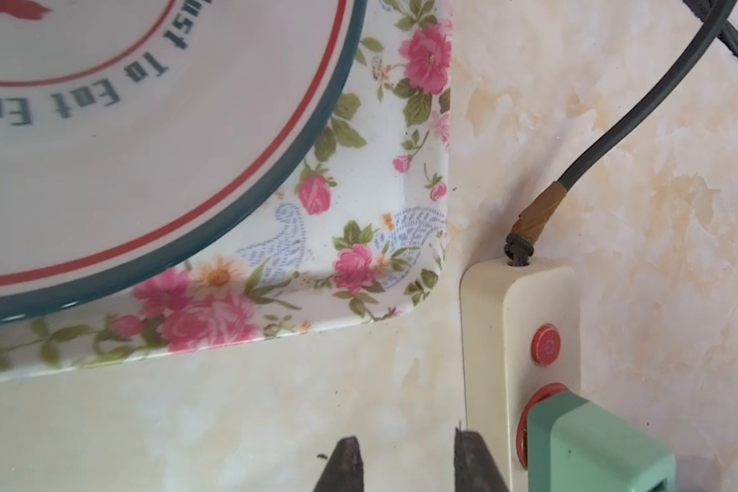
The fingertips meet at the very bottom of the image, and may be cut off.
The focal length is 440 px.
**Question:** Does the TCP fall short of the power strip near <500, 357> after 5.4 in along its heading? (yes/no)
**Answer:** no

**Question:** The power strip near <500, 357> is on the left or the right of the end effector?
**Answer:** right

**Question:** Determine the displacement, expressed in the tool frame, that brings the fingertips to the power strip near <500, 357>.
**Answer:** right: 1.6 in / down: 1.6 in / forward: 3.0 in

